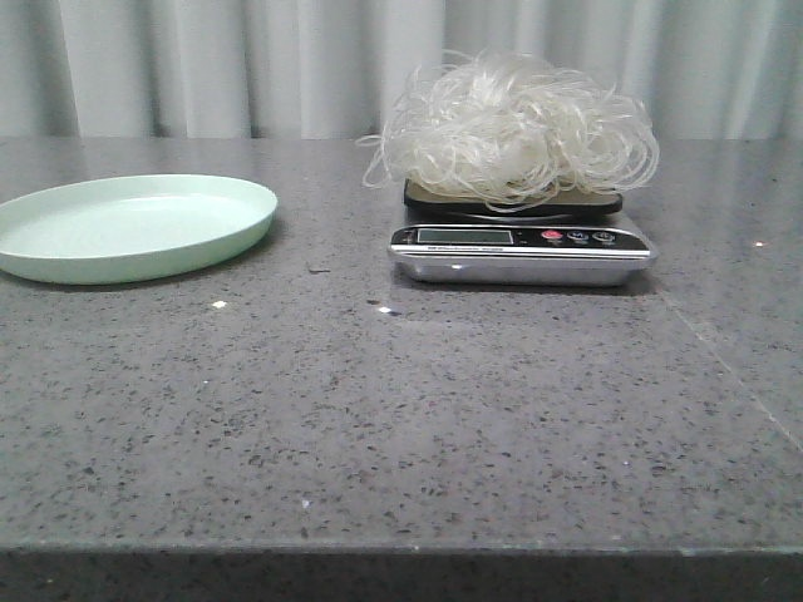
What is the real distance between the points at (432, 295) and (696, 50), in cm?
65.9
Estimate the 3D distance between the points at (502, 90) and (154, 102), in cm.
58.6
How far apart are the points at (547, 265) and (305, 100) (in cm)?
51.9
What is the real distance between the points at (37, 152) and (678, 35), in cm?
83.6
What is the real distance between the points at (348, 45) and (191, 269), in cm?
50.2
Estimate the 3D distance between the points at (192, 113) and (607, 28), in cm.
52.8
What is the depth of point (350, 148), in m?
0.801
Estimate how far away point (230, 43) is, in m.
0.735
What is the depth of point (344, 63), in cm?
75.6
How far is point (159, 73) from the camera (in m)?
0.801
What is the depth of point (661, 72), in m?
0.802
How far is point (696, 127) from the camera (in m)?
0.815
